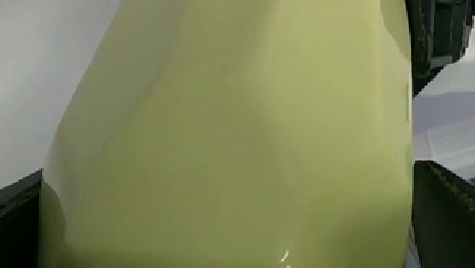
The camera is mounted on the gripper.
Question: Tell the distance of the fingers tips to the pale yellow-green cup near 227,191. [meters]
Answer: 0.060 meters.

